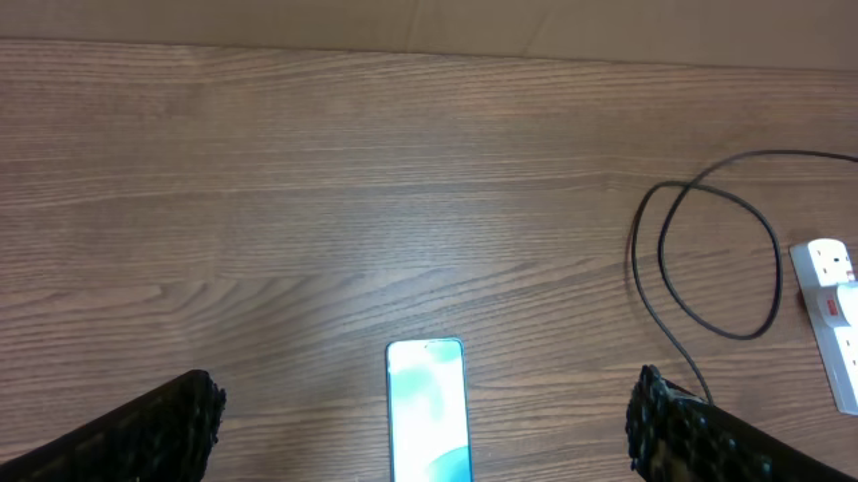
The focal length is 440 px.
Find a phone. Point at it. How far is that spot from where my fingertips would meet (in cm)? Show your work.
Where the fingertips would meet: at (425, 396), depth ≈ 9.5 cm
Phone: at (426, 395), depth ≈ 42.3 cm
Forward = object depth - fingertip depth = 42.3 - 9.5 = 32.8 cm
Right of the fingertips ≈ -0.2 cm
Down from the fingertips ≈ 11.6 cm
Straight-line distance = √(forward² + right² + down²) = √(32.8² + (-0.2)² + 11.6²) = 34.8 cm
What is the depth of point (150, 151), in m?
0.429
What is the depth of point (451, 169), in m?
0.489
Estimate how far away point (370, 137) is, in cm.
47.9
